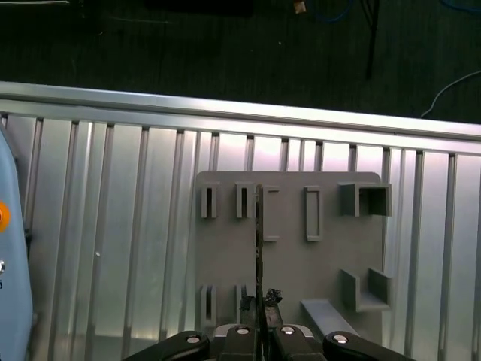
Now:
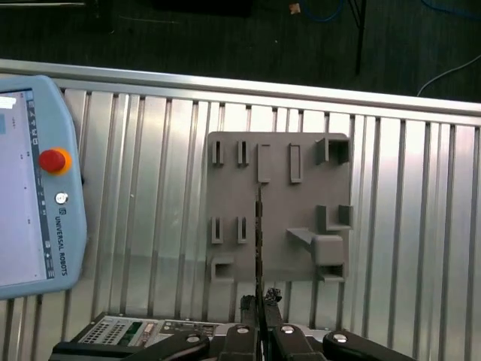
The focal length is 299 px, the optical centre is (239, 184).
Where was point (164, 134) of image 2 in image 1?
[140, 174]
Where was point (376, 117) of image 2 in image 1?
[418, 151]
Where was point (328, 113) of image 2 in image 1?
[354, 145]
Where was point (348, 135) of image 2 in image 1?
[381, 175]
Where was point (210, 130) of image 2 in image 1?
[199, 169]
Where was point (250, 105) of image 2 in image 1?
[252, 135]
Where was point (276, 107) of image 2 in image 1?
[287, 138]
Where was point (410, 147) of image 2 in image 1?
[461, 190]
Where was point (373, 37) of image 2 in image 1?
[385, 39]
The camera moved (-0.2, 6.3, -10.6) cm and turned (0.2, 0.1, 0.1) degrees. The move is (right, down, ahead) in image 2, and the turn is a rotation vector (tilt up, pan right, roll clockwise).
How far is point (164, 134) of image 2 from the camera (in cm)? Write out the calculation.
Same point in image 1: (140, 174)
Lens distortion: small
Corrected for the turn = (140, 174) rotated by (-0.2, -0.1, -0.1) degrees = (139, 175)
Parallax in y = 175 − 134 = 41 px
Pixels from centre = 175 − 184 = -9 px
Depth = (focal length × move down − pixels from centre × move ahead) / parallax = (299 × 6.3 − (-9) × (-10.6)) / 41 = (1883.7 − 95.4) / 41 = 1788.3 / 41 = 43.6 cm
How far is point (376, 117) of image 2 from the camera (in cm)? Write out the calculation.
Same point in image 1: (418, 151)
Lens distortion: small
Corrected for the turn = (418, 151) rotated by (-0.2, -0.1, -0.1) degrees = (417, 152)
Parallax in x = 417 − 376 = 41 px
Pixels from centre = 417 − 239 = 178 px
Depth = (focal length × move right − pixels from centre × move ahead) / parallax = (299 × (-0.2) − 178 × (-10.6)) / 41 = (-59.8 − (-1886.8)) / 41 = 1827 / 41 = 44.6 cm
